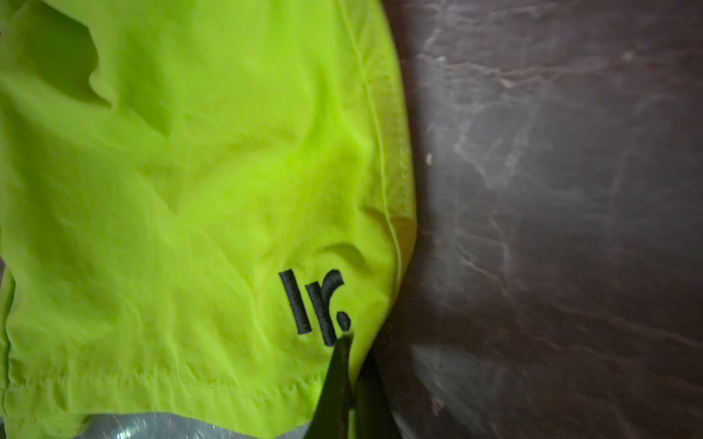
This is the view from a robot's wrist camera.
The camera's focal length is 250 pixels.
How far away does point (x=77, y=363) sit from the point where this was shot, in cm? Roughly is fine. Format: JSON -> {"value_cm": 16}
How far away does point (x=440, y=392) sit from the point where this was shot, in cm? Roughly is fine. Format: JSON -> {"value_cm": 8}
How far away does point (x=348, y=82) sit from the point where this was shot, in cm? Roughly is fine. Format: JSON -> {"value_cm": 9}
How far away does point (x=431, y=322) sit from the point where this was shot, in cm? Roughly is fine. Format: JSON -> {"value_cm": 9}
How far away does point (x=278, y=290) sit from the point where this was shot, in cm? Roughly is fine. Format: JSON -> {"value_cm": 11}
